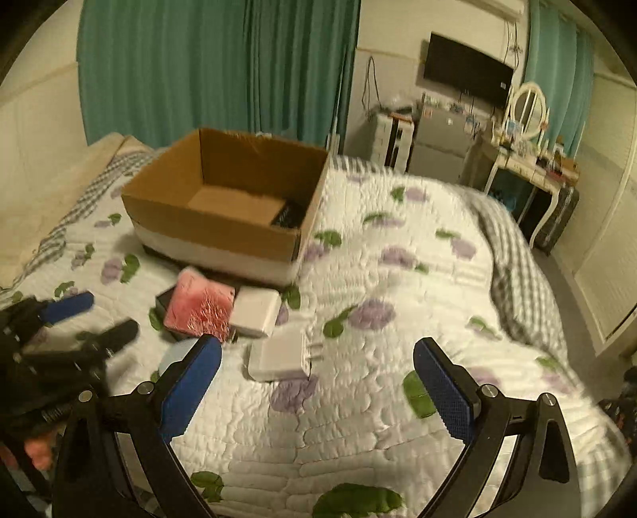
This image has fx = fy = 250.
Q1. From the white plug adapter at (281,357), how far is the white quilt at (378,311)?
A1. around 9.6 centimeters

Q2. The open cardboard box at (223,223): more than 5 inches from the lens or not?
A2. yep

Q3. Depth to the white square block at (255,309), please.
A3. around 25.4 centimeters

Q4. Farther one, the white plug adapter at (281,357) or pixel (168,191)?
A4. pixel (168,191)

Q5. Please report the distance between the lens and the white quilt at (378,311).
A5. around 21.6 centimeters

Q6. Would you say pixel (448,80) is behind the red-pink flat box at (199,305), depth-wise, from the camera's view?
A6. yep

